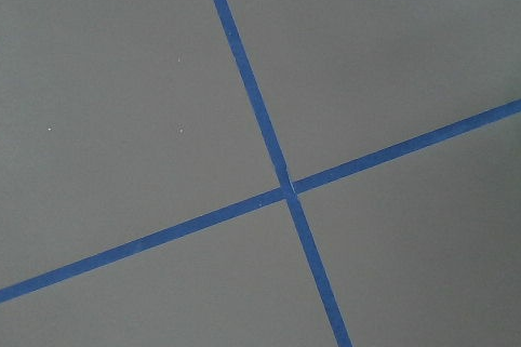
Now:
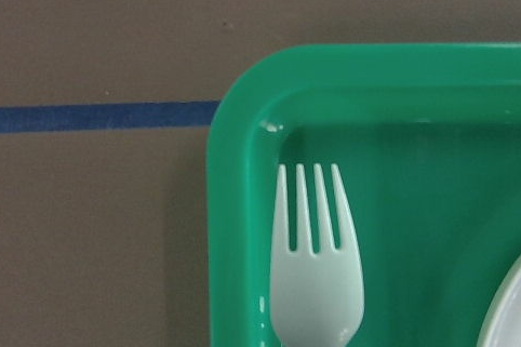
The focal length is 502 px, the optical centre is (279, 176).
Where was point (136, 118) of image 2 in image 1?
[500, 114]
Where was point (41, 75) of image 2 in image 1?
[447, 108]
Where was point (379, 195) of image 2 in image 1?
out of view
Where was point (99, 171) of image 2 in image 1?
[490, 145]
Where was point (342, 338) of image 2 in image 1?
out of view
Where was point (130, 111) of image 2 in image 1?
[495, 112]
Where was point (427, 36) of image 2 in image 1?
out of view
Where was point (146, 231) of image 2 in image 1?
out of view
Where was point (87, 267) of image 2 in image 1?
[500, 195]
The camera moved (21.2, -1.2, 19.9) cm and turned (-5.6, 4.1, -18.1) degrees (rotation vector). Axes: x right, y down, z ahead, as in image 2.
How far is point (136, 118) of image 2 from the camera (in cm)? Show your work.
Same point in image 1: (500, 114)
Lens distortion: small
Without the rotation = (500, 114) rotated by (5.6, -4.1, 18.1) degrees = (476, 132)
Shift in x = 476 − 136 = 340 px
Pixels from centre = 476 − 279 = 197 px
Depth = (focal length × move right − pixels from centre × move ahead) ÷ shift = (502 × 21.2 − 197 × 19.9) ÷ 340 = (10642.4 − 3920.3) ÷ 340 = 6722.1 ÷ 340 = 19.8 cm
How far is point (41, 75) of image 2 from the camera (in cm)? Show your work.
Same point in image 1: (447, 108)
Lens distortion: small
Without the rotation = (447, 108) rotated by (5.6, -4.1, 18.1) degrees = (431, 110)
Shift in x = 431 − 41 = 390 px
Pixels from centre = 431 − 279 = 152 px
Depth = (focal length × move right − pixels from centre × move ahead) ÷ shift = (502 × 21.2 − 152 × 19.9) ÷ 390 = (10642.4 − 3024.8) ÷ 390 = 7617.6 ÷ 390 = 19.5 cm
